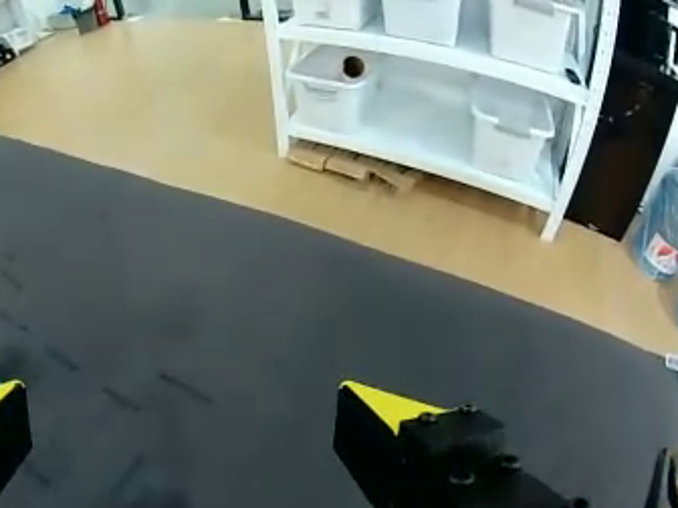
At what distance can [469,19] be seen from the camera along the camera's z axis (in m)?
1.312

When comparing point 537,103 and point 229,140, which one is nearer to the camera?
point 537,103

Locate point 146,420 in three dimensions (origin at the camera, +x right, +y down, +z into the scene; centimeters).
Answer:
(-12.3, 11.5, 25.1)

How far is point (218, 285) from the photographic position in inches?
13.22

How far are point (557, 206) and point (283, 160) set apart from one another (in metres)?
1.078

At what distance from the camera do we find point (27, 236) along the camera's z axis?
36.0cm

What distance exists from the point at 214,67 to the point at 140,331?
2.444 meters

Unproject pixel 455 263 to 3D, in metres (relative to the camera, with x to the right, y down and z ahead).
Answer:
(0.374, 0.030, 1.328)

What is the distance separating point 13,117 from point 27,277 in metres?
2.573

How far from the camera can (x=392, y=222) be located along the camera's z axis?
1443mm

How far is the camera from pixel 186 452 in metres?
0.240

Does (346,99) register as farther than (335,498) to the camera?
Yes

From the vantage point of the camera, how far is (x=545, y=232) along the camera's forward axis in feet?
4.626

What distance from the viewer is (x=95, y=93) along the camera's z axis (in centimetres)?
216.4

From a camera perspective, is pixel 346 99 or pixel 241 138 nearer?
pixel 346 99

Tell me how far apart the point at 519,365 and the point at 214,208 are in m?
0.309

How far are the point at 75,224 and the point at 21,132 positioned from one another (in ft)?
7.369

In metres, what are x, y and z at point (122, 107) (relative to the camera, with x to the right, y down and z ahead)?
(-1.153, -0.823, 2.029)

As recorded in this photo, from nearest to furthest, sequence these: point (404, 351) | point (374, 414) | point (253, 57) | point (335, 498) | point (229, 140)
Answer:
point (374, 414), point (335, 498), point (404, 351), point (229, 140), point (253, 57)

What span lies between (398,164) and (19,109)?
2.397 m

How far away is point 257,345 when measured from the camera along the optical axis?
0.301 meters

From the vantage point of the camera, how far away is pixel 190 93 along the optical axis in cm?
210.5

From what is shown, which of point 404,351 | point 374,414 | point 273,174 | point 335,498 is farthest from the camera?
point 273,174
